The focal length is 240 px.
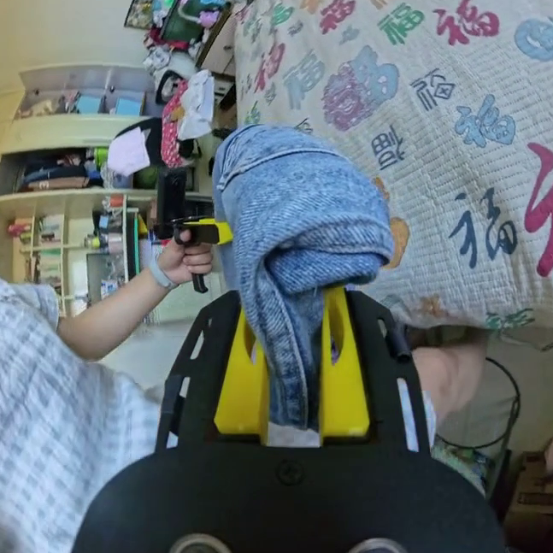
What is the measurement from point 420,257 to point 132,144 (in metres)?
1.838

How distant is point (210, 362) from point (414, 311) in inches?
14.70

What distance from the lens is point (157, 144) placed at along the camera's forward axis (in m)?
1.398

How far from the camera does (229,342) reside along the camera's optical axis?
8.6 centimetres

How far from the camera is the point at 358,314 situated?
3.65 inches

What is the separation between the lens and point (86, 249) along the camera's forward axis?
79.74 inches

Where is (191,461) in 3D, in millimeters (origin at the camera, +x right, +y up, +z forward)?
(-21, -43, 45)

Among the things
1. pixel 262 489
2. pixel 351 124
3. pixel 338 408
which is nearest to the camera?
pixel 262 489

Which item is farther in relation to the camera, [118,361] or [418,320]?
[118,361]

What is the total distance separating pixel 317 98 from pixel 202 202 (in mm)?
1978

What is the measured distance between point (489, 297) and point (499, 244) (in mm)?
76

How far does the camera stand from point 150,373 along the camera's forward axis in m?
2.279

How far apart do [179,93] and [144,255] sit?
58.64 inches

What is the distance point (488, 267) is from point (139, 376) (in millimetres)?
2831

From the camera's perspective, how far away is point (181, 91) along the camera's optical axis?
47.79 inches

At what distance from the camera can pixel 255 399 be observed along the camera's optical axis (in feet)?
0.216

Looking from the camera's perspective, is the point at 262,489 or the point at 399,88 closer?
the point at 262,489

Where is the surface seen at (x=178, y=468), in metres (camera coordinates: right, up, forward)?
(-0.024, -0.044, 0.043)

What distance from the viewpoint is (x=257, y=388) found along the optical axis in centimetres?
6.9

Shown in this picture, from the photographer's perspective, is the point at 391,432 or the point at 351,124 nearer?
the point at 391,432

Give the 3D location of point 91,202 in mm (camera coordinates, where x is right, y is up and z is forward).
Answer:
(-1722, 692, 1804)

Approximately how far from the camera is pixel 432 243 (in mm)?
297

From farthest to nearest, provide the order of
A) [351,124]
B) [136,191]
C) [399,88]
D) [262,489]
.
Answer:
[136,191]
[351,124]
[399,88]
[262,489]
